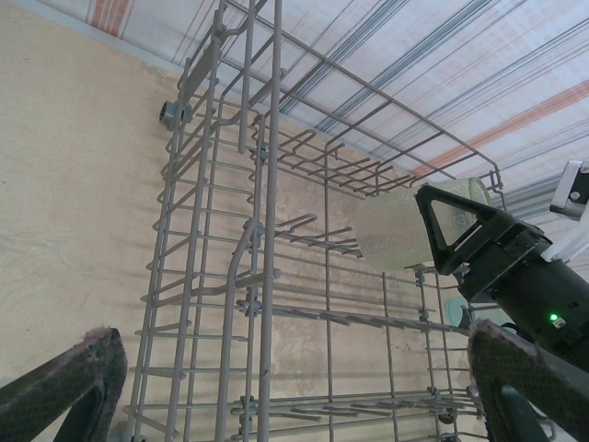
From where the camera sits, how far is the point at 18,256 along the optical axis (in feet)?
1.002

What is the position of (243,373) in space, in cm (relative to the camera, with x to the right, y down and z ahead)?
(-5.2, 17.0, 39.2)

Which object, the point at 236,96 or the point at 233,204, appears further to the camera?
the point at 236,96

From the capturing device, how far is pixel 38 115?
34.9 centimetres

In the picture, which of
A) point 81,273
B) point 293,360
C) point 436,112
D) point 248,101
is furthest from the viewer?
point 436,112

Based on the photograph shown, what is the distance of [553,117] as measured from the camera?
604 millimetres

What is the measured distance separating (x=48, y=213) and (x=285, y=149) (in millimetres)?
311

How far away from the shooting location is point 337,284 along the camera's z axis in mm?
516

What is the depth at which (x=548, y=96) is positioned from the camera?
0.557 m

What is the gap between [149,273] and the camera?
1.200ft

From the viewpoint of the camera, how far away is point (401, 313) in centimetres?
57.7

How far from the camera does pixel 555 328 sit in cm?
24.2

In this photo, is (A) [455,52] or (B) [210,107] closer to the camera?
(B) [210,107]

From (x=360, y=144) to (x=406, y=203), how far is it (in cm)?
33.7

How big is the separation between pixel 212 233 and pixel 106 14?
28.9cm

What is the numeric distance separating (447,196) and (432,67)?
0.296 m

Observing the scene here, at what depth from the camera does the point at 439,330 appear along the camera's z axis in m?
0.569

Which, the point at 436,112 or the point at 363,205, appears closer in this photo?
the point at 363,205

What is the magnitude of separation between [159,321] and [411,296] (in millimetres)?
419

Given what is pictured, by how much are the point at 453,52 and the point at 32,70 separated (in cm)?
50.2

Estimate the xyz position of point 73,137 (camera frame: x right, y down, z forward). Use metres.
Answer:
(-0.222, -0.082, 0.362)

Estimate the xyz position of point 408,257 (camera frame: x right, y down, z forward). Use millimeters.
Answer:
(115, 38, 351)

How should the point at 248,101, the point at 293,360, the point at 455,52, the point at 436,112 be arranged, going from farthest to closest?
the point at 436,112 > the point at 455,52 > the point at 293,360 > the point at 248,101
